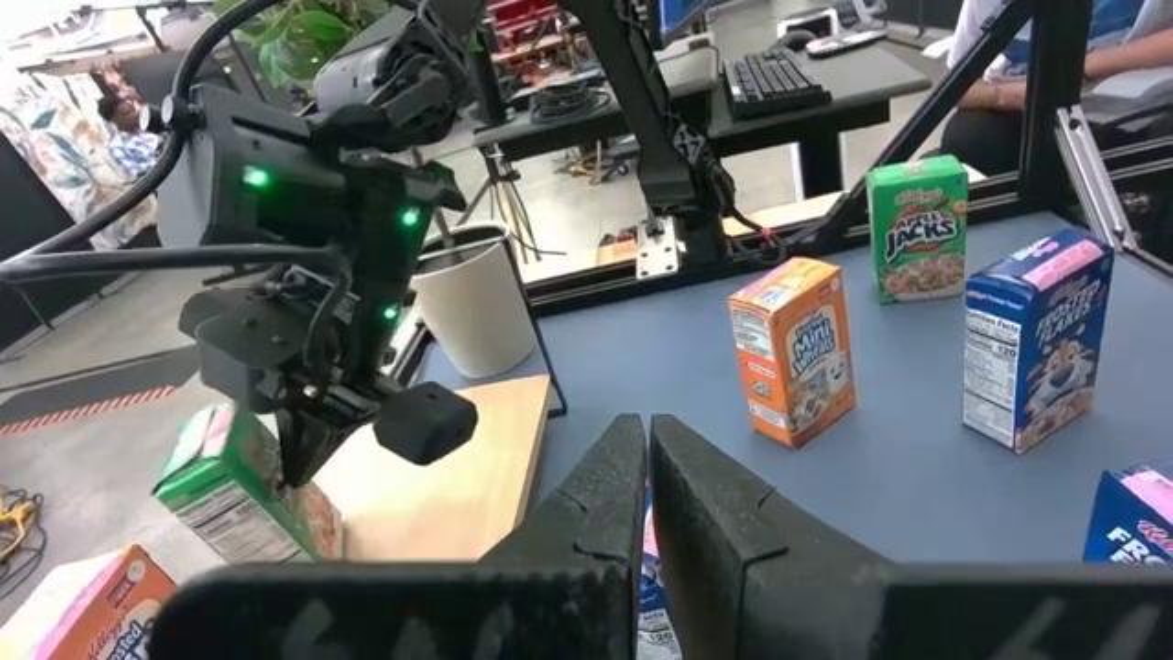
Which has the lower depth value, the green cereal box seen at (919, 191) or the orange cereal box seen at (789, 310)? The orange cereal box is closer.
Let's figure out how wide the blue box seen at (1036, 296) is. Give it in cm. Approximately 8.2 cm.
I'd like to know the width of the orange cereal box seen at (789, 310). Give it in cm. Around 8.1 cm, I'd say.
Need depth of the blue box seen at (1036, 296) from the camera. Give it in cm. The blue box seen at (1036, 296) sits about 33.0 cm away.
